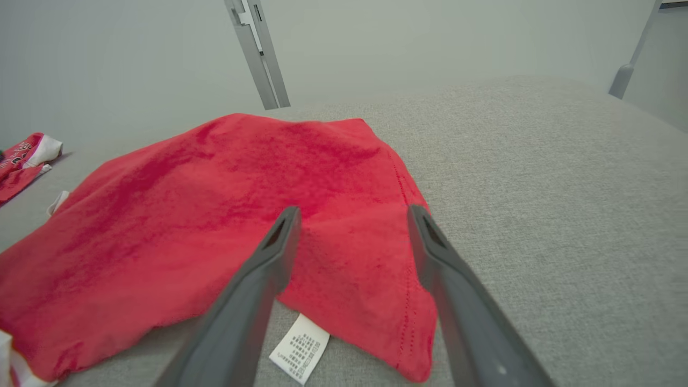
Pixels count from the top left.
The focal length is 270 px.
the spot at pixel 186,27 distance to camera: 24.8 inches
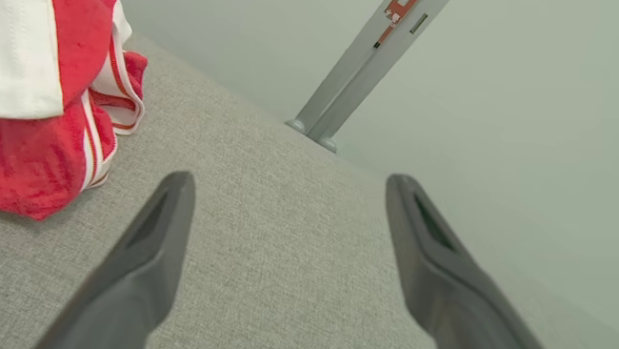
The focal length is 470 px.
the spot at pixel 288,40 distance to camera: 28.4 inches
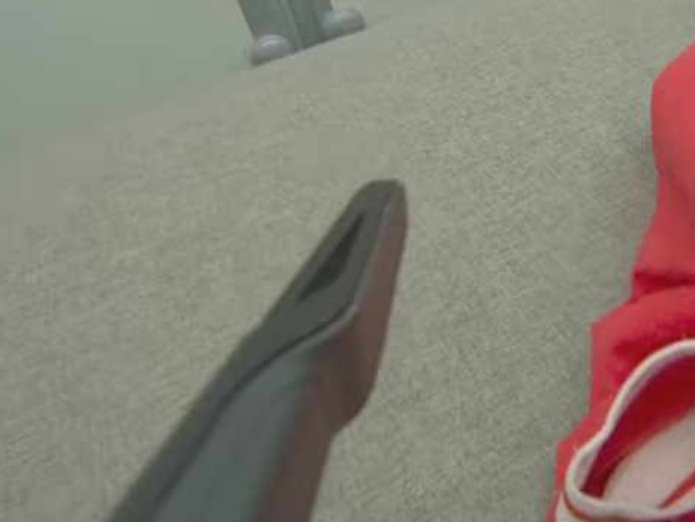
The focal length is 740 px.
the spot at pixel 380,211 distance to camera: 3.9 inches
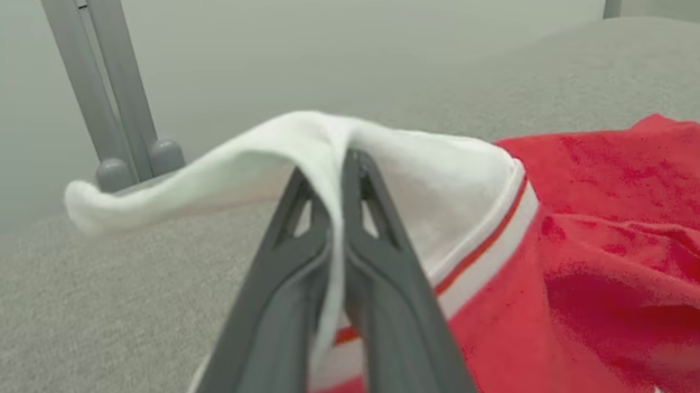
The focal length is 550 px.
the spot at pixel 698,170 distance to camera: 11.0 inches
